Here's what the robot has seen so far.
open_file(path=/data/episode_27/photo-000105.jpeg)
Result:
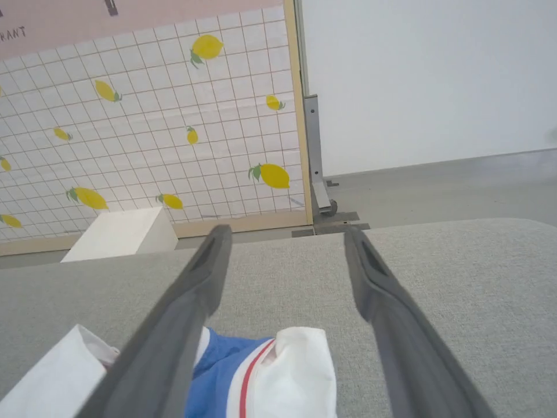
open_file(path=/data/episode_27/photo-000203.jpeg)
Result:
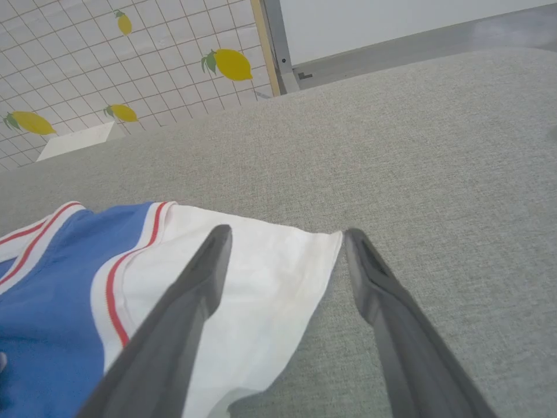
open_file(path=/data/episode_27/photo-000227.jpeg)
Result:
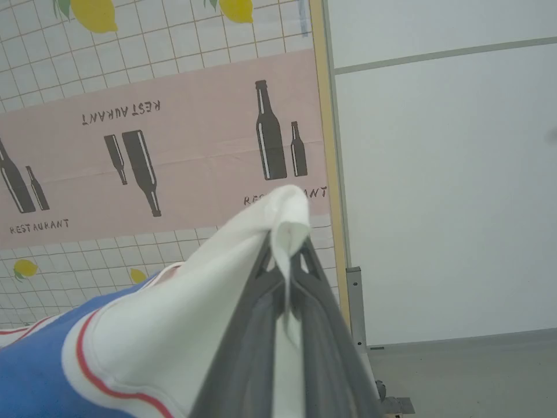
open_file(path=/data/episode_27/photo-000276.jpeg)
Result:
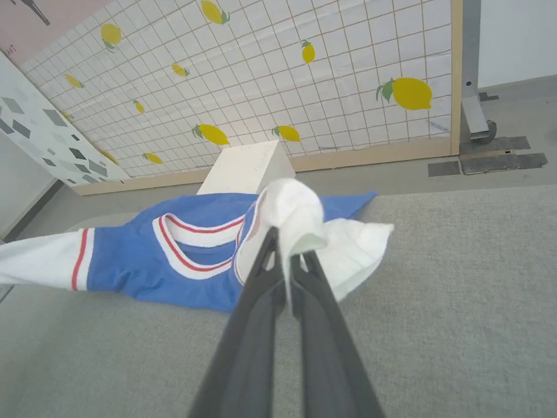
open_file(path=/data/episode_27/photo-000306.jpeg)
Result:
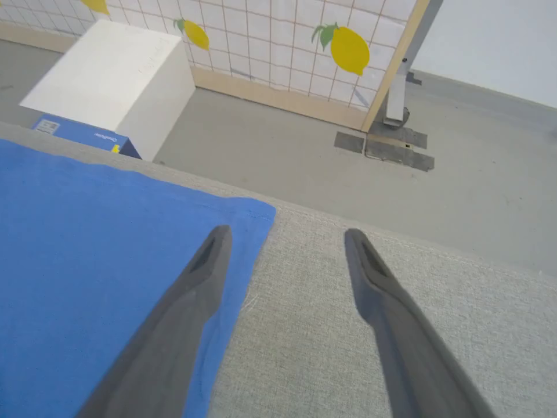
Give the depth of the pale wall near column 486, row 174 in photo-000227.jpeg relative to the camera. About 0.698 m from the camera.
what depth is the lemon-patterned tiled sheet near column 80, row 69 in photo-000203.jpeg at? It's roughly 0.686 m from the lens.
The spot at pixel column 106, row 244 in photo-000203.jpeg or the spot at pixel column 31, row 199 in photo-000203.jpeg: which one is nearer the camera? The spot at pixel column 106, row 244 in photo-000203.jpeg sits closer.
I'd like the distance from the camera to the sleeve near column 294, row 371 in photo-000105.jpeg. About 0.204 m.
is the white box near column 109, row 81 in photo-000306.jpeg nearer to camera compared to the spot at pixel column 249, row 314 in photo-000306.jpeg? no
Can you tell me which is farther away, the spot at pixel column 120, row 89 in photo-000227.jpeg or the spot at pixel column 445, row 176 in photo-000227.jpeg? The spot at pixel column 445, row 176 in photo-000227.jpeg sits farther back.
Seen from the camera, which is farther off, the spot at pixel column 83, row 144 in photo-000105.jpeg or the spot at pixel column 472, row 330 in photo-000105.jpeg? The spot at pixel column 83, row 144 in photo-000105.jpeg is more distant.
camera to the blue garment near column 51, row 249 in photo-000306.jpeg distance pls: Depth: 0.206 m.
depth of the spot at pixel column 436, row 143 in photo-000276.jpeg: 0.724 m.
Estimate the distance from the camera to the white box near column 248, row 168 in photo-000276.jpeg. Approximately 0.832 m.
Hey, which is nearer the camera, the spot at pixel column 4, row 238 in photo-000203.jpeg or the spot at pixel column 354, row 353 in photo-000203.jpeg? The spot at pixel column 354, row 353 in photo-000203.jpeg is the nearer one.
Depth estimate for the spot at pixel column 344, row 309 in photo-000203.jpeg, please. Its depth is about 0.145 m.
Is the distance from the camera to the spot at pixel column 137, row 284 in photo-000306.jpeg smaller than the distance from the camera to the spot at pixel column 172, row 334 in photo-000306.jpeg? no
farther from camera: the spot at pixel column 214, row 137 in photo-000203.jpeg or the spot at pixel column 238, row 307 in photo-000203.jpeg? It would be the spot at pixel column 214, row 137 in photo-000203.jpeg.
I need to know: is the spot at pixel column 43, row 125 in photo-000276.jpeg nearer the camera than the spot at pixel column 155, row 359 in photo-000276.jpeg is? no
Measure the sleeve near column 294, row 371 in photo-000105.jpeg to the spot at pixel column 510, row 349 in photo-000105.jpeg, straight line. It comes to 0.181 m.
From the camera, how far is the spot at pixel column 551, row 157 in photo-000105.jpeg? It's 1.027 m away.
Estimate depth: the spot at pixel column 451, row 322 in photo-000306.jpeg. Its depth is about 0.204 m.
